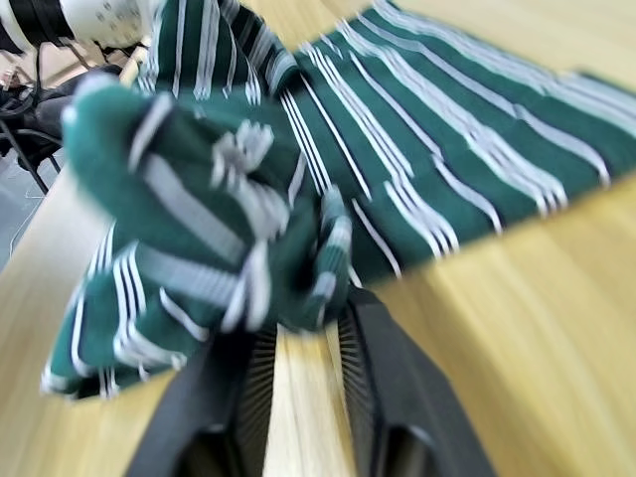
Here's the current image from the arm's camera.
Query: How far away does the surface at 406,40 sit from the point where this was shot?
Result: 24.1 cm
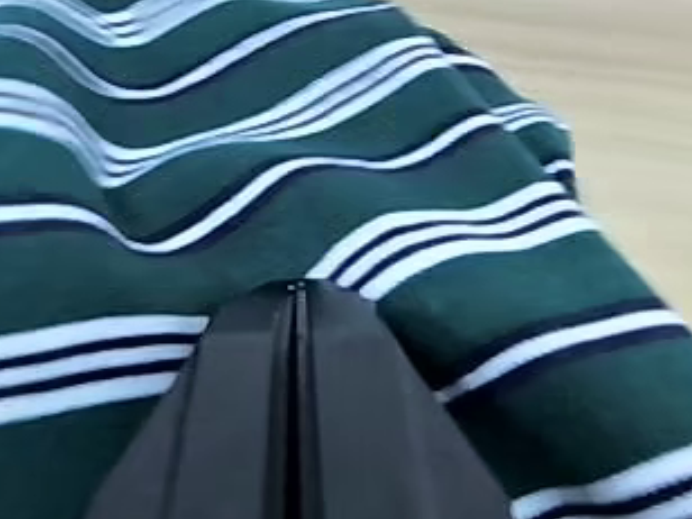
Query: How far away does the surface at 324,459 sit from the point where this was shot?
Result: 6.3 cm
